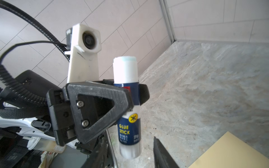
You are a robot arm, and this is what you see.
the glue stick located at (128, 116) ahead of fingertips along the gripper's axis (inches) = 0.2
